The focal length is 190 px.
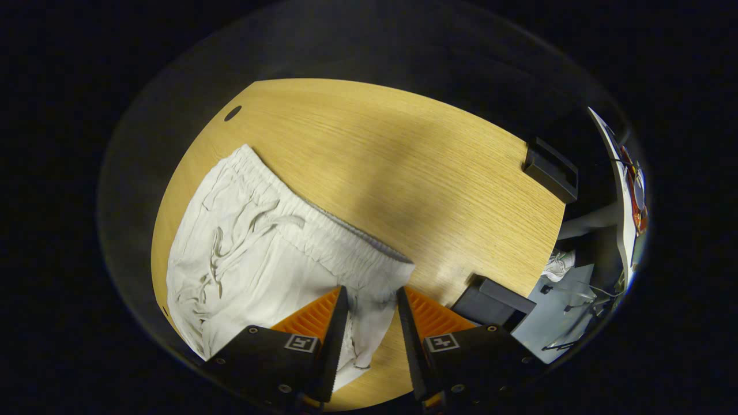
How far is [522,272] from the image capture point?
134 millimetres

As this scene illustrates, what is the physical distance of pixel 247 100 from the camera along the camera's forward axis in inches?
10.32

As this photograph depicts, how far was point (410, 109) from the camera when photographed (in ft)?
0.612

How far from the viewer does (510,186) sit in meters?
0.150

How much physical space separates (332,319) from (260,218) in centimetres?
14.3

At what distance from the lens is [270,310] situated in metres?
0.163

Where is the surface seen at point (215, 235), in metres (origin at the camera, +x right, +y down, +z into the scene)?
(-0.191, 0.014, 0.186)

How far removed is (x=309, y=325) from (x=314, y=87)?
35.5 cm

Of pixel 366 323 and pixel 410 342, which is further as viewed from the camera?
pixel 366 323

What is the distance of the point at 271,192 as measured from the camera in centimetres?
18.6

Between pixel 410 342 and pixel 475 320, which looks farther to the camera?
pixel 475 320

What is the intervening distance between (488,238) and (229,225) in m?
0.284

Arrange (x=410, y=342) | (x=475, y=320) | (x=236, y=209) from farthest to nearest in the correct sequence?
(x=236, y=209), (x=475, y=320), (x=410, y=342)

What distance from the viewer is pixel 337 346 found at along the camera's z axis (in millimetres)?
88

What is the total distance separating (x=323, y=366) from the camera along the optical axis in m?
0.061

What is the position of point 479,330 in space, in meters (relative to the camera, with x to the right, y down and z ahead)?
(0.057, 0.059, 0.068)

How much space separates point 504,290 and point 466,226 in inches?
3.08

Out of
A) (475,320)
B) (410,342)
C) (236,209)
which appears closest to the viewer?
(410,342)

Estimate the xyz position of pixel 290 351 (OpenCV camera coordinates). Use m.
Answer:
(-0.033, 0.064, 0.062)

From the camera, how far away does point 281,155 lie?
205 mm

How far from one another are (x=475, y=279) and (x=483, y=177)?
11.4 centimetres

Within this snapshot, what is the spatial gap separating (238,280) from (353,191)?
175 mm
